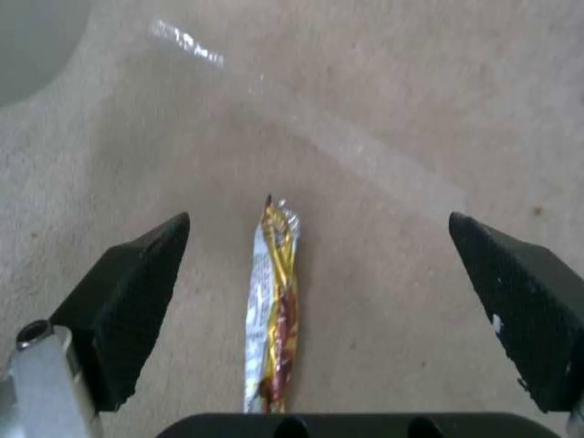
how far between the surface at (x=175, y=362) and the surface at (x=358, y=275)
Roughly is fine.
18 cm
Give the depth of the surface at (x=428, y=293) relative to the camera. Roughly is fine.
29 cm
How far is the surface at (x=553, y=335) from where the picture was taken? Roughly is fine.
7 cm
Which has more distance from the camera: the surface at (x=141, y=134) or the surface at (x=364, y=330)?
The surface at (x=141, y=134)
